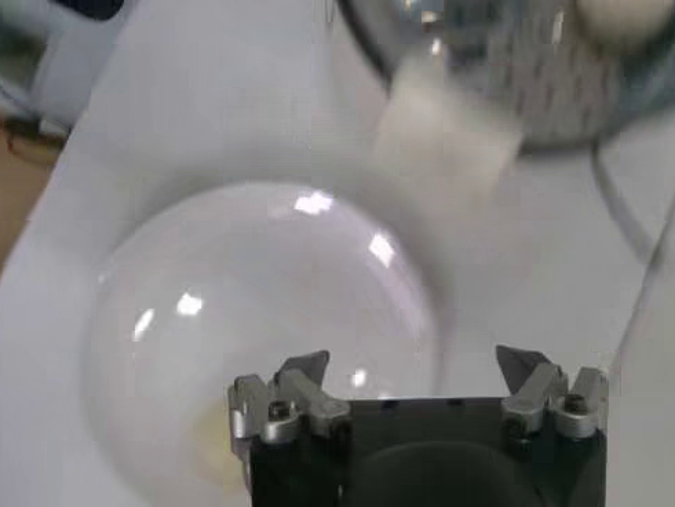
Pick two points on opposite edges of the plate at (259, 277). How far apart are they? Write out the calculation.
Physical size ≈ 31.3 cm
Edges: (91, 425), (398, 243)
Apparent size = √((398 − 91)² + (425 − 243)²) = 357 px
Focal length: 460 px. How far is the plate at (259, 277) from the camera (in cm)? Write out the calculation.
Distance = focal length × physical size / apparent size = 460 × 31.3 / 357 = 40.3 cm
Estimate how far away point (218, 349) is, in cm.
41.8
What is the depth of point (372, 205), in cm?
45.4
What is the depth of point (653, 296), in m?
0.51
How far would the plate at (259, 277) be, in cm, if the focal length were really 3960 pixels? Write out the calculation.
Distance = focal length × physical size / apparent size = 3960 × 31.3 / 357 = 347.2 cm
